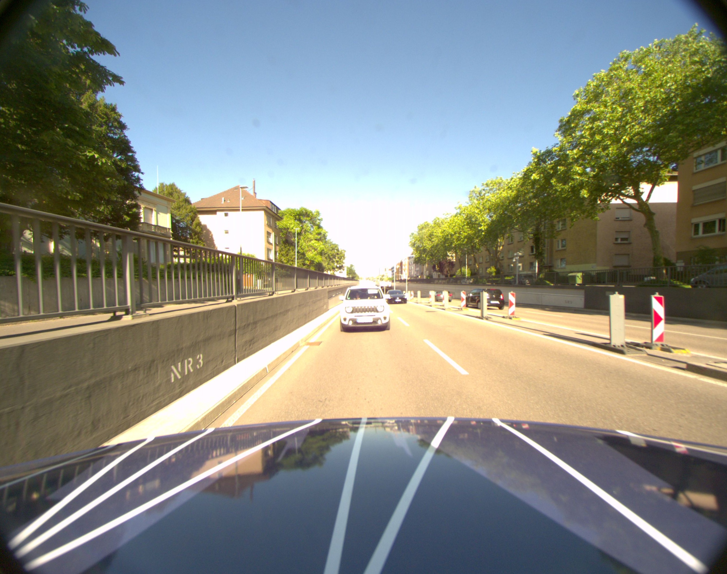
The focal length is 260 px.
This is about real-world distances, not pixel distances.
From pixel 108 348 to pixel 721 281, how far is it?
18754 mm

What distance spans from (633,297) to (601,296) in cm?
186

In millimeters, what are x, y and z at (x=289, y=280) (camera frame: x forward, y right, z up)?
(9307, -2754, 349)

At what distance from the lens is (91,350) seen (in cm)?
228

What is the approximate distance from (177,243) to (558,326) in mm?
40124

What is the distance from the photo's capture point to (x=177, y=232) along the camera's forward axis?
33.5 meters

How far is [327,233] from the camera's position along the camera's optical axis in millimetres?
47388

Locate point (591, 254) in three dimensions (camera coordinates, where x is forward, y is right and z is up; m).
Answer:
(31.66, 28.04, 4.44)

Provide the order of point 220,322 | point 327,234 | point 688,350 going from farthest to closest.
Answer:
point 327,234 → point 688,350 → point 220,322

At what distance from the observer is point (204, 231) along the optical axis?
37745mm

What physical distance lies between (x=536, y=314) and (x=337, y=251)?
59478 millimetres

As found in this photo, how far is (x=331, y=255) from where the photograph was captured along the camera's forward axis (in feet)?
222

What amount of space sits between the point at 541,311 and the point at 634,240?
26.1 meters

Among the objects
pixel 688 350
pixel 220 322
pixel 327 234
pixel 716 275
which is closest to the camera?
pixel 220 322

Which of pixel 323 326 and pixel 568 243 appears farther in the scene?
pixel 568 243

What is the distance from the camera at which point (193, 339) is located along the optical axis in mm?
3588

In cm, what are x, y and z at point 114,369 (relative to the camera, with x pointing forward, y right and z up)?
(246, -241, -77)

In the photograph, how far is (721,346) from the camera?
677cm

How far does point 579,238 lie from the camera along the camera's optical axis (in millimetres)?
33297

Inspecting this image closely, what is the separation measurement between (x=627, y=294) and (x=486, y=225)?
68.0 ft

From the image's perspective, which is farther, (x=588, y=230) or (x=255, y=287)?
(x=588, y=230)

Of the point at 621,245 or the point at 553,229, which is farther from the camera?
the point at 553,229

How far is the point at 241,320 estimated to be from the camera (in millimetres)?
4974
